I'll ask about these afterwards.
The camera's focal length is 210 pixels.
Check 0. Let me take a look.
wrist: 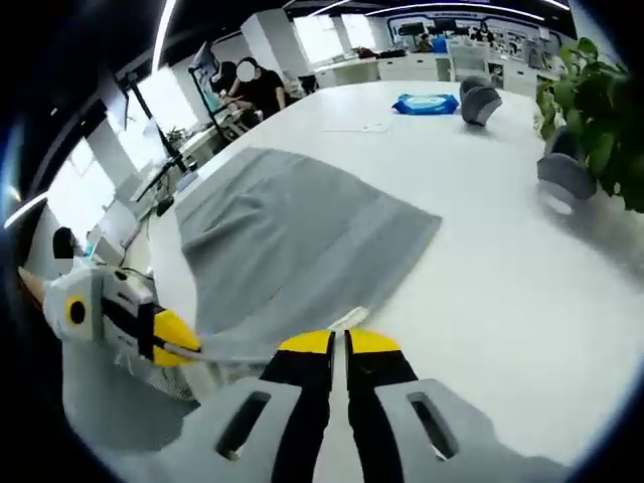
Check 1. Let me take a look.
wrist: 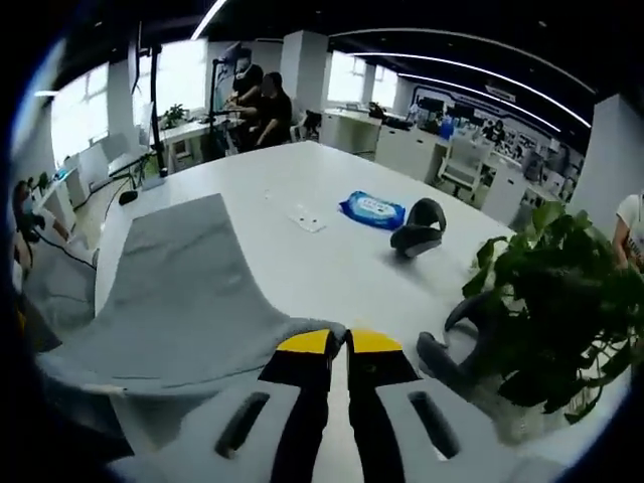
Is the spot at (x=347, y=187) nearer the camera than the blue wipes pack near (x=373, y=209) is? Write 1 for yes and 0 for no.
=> 0
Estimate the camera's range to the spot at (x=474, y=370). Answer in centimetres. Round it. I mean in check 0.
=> 12 cm
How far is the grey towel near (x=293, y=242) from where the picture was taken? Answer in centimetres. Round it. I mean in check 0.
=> 28 cm
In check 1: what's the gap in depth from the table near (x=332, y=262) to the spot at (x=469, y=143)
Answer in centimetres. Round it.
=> 151 cm
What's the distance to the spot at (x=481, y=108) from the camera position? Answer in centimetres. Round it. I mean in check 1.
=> 430 cm
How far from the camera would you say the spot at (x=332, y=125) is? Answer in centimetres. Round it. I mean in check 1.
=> 320 cm
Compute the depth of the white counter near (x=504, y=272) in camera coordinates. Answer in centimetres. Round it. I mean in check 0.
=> 17 cm
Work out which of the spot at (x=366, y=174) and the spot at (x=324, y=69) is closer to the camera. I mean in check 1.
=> The spot at (x=366, y=174)
